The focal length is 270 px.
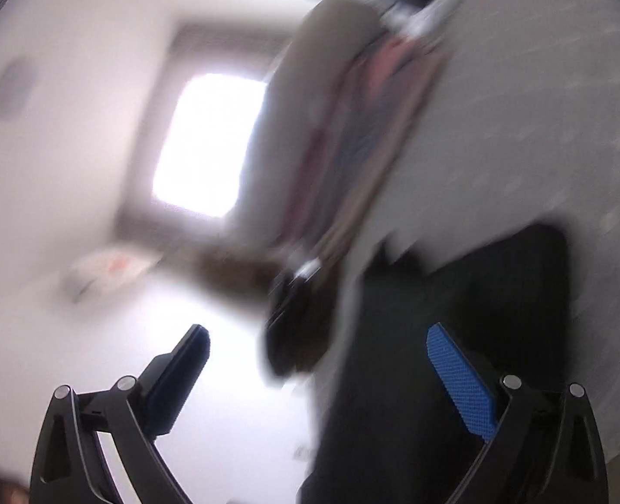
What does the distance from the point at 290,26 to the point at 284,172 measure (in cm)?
271.3

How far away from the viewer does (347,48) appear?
0.600 meters

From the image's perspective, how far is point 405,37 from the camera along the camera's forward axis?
21.29 inches

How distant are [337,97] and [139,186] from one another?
3.062m

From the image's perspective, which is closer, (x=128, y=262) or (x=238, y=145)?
(x=128, y=262)

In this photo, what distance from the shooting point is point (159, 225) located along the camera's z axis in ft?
9.539

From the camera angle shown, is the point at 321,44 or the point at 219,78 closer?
the point at 321,44

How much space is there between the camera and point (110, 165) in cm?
221.2

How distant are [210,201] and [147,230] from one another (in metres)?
0.965

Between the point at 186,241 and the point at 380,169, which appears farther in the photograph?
the point at 186,241

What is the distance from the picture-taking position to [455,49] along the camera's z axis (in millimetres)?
508

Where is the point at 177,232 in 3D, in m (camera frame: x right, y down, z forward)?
(-1.593, -0.220, 2.932)

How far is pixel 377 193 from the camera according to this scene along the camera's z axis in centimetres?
88.0

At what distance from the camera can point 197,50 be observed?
2.377 m

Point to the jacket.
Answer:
(446, 309)

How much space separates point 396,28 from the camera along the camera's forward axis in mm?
525

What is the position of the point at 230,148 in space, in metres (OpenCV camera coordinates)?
(-0.891, -1.132, 2.720)

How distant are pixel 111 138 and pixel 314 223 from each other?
101.89 inches
